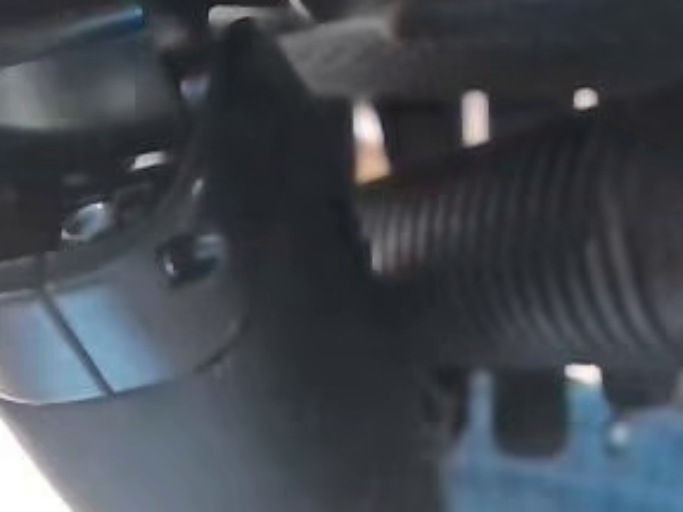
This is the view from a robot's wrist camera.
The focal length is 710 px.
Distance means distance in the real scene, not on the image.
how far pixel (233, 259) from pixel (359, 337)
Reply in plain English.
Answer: 0.6 inches
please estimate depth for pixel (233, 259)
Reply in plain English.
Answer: Roughly 2.3 inches from the viewpoint.
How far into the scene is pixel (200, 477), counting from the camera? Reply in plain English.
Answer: Maybe 2.5 inches.
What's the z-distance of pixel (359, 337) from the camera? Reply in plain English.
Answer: That's 2.6 inches.
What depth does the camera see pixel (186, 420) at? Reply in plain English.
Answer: About 2.4 inches from the camera.
